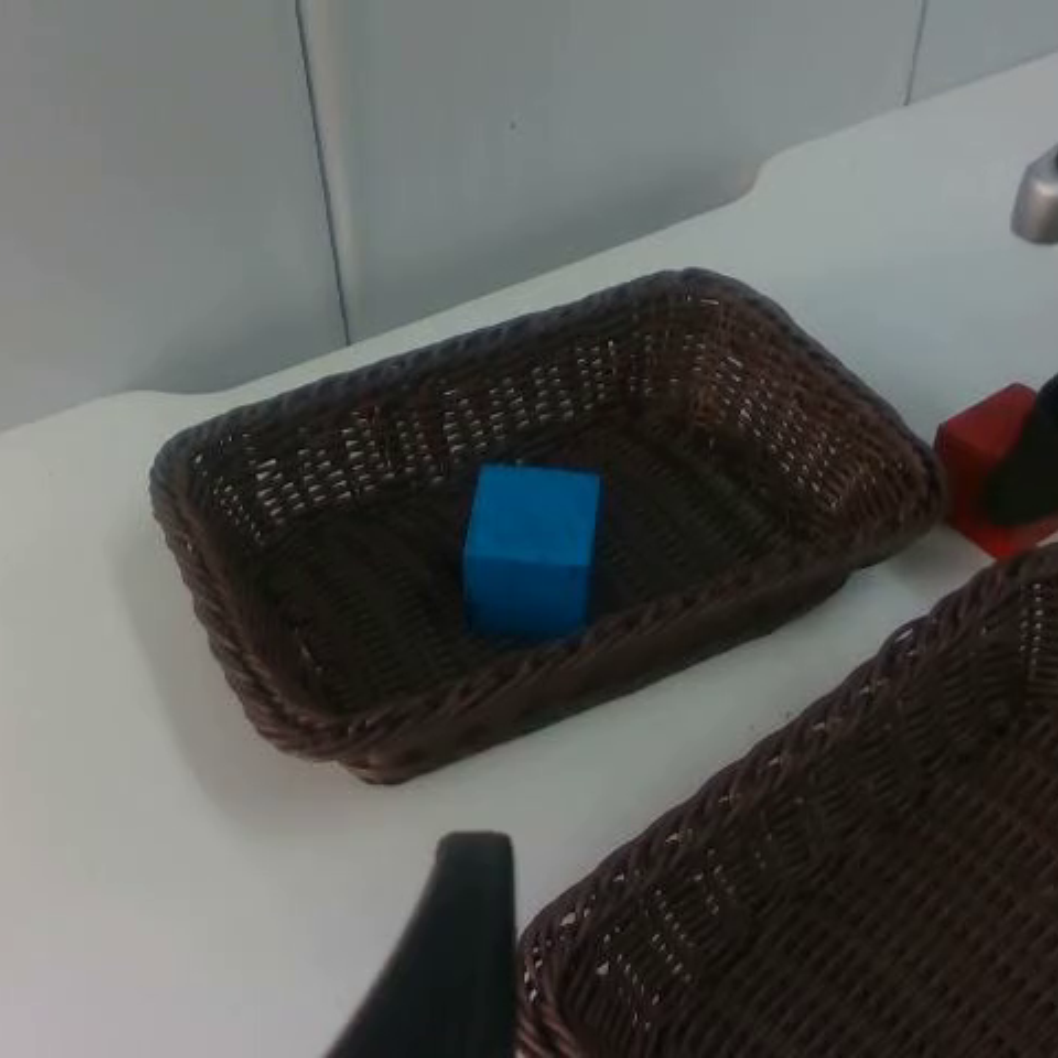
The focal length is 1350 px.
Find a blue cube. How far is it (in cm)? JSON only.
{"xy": [530, 541], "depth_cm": 52.3}
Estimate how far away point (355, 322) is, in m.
0.758
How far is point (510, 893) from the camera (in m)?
0.101
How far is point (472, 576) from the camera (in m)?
0.530
